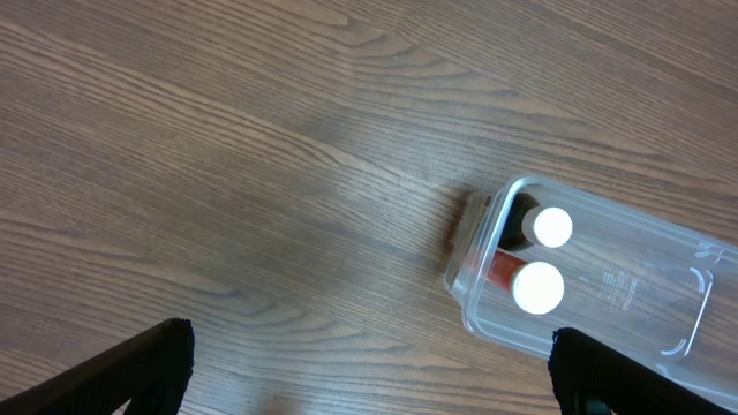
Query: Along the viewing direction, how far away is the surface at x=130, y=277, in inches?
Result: 13.8in
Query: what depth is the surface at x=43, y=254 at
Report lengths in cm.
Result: 34.1cm
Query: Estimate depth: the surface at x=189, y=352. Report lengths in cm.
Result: 9.4cm
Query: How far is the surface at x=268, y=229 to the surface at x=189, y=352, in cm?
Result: 27.3cm
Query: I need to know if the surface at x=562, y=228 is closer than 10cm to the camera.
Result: nope
